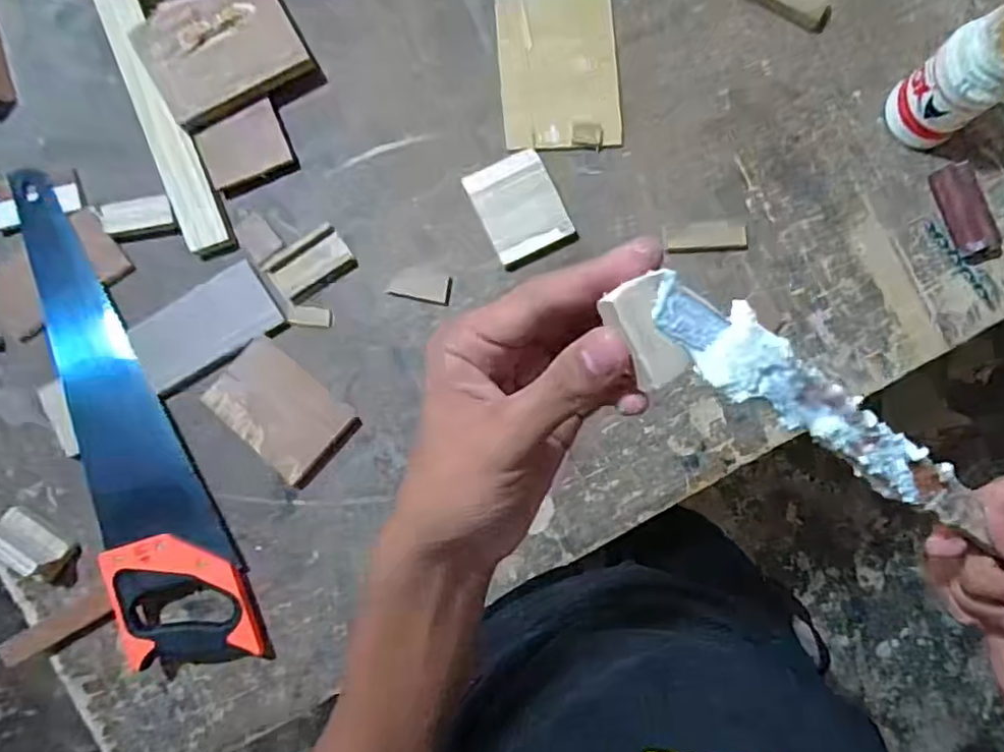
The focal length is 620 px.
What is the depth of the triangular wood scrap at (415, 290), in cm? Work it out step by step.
Endpoints: (389, 284), (451, 293)
Real size ~ 6.6 cm
Size in the image = sqrt((451 - 389)**2 + (293 - 284)**2) = 63 px
Distance = focal length * real size / size in the image = 620 * 6.6 / 63 = 65.0 cm
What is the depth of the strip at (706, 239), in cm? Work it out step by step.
Endpoints: (663, 239), (747, 235)
Real size ~ 9.1 cm
Size in the image = sqrt((747 - 663)**2 + (239 - 235)**2) = 84 px
Distance = focal length * real size / size in the image = 620 * 9.1 / 84 = 67.2 cm
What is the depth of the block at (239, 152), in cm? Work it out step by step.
Endpoints: (203, 164), (284, 129)
Real size ~ 8.9 cm
Size in the image = sqrt((284 - 203)**2 + (164 - 129)**2) = 88 px
Distance = focal length * real size / size in the image = 620 * 8.9 / 88 = 62.7 cm
